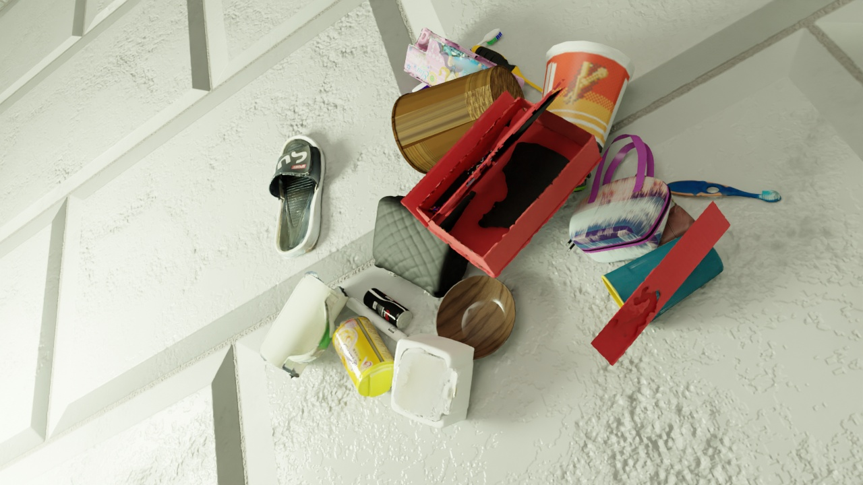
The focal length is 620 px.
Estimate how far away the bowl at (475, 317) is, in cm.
85.3
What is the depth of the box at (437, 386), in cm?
80.0
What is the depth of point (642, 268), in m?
0.696
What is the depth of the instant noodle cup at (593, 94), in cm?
86.9
